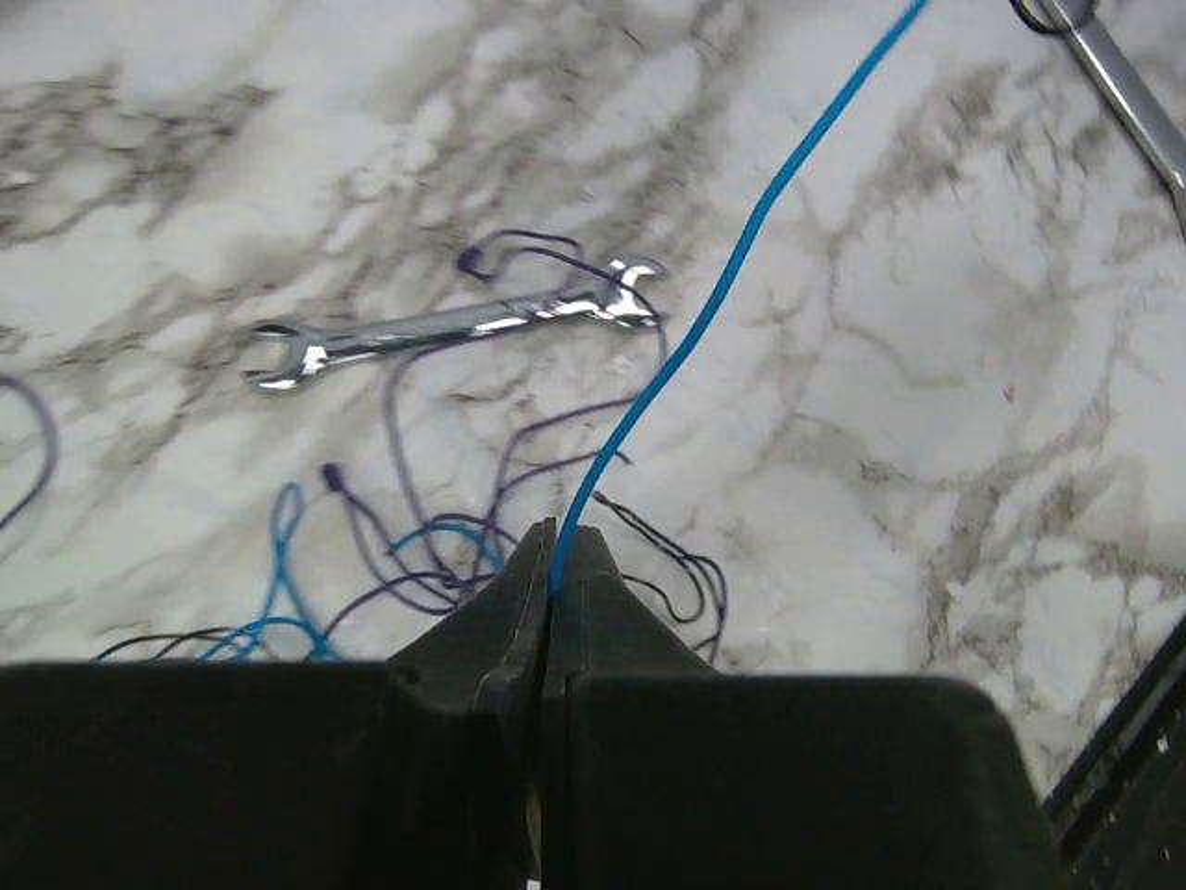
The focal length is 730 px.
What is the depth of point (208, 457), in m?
0.235
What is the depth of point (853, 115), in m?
0.301
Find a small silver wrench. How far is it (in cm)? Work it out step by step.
Position in the image: (315, 347)
Opposite edges: (286, 353), (634, 291)
Apparent span = √((634 − 286)² + (353 − 291)²) = 353 px
Actual span ≈ 12.4 cm
Distance from the camera = focal length × actual span ÷ apparent span = 730 × 12.4 ÷ 353 = 25.6 cm
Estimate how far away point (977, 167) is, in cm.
30.5
